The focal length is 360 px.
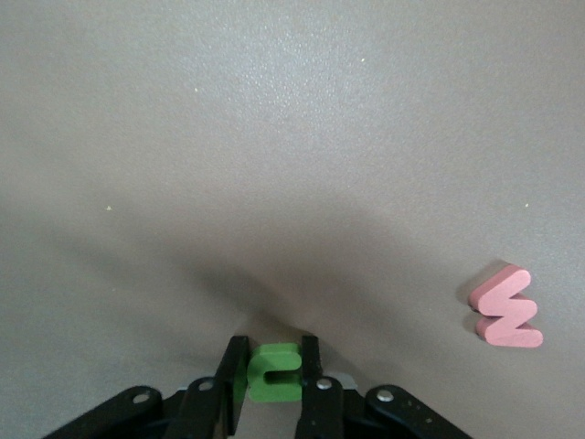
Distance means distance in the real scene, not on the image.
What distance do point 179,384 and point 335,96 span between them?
0.466 ft

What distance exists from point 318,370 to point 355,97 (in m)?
0.11

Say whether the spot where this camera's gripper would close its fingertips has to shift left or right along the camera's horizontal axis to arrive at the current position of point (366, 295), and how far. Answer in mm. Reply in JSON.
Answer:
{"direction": "right", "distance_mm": 41}

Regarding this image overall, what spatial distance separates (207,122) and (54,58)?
63 mm

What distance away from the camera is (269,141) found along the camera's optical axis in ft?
0.47

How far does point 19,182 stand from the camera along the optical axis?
0.473 feet

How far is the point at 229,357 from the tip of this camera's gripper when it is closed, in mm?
30

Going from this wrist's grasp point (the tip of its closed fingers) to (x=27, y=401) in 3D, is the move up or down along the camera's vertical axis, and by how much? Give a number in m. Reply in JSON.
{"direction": "down", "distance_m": 0.019}

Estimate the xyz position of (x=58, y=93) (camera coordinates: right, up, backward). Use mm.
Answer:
(-94, 51, -139)

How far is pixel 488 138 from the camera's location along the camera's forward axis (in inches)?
5.64

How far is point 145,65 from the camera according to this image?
137 mm

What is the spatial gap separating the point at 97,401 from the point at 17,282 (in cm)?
6.4

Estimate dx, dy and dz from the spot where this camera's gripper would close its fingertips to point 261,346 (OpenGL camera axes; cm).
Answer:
(-0.4, 0.8, 0.9)

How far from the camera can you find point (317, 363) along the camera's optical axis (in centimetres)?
13.5

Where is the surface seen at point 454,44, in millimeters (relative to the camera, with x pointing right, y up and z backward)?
(62, 70, -137)

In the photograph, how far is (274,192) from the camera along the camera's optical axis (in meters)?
0.15

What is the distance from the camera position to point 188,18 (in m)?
0.14

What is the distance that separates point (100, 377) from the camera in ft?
0.52

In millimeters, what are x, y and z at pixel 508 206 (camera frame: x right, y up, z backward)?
(90, 7, -148)

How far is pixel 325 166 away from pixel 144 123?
0.245ft

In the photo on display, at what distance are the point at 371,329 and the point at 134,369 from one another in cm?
10.7

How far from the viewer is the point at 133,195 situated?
0.15 m
